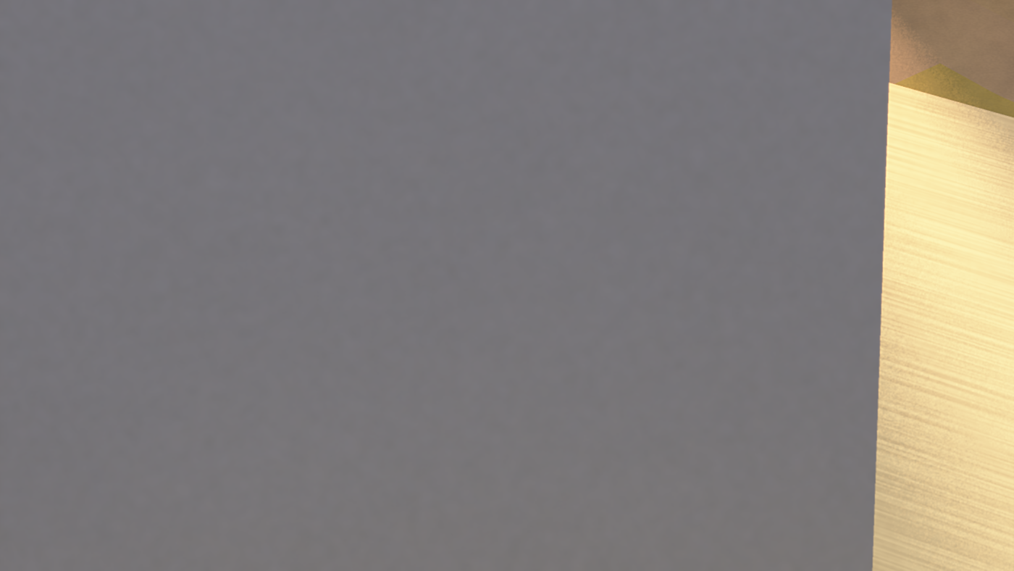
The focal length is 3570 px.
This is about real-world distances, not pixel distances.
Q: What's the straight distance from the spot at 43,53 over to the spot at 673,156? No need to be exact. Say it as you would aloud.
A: Twelve centimetres
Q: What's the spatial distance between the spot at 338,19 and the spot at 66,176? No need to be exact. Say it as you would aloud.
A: Six centimetres
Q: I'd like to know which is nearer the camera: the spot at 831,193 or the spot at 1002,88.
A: The spot at 831,193
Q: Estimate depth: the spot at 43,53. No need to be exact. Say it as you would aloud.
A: Sixty-three centimetres
